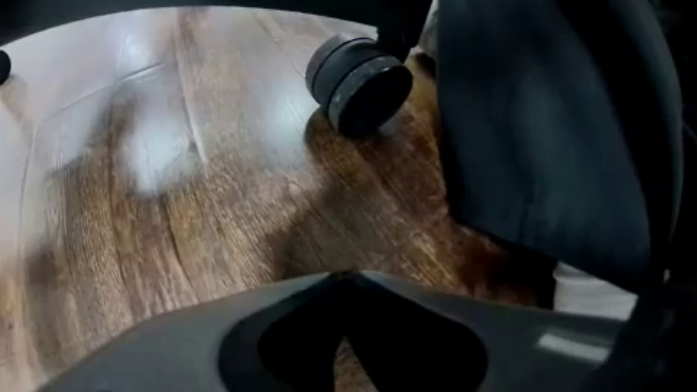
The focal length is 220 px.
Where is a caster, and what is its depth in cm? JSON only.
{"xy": [362, 84], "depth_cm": 11.9}
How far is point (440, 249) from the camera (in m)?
0.13
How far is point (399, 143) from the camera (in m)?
0.16
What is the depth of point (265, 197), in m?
0.12
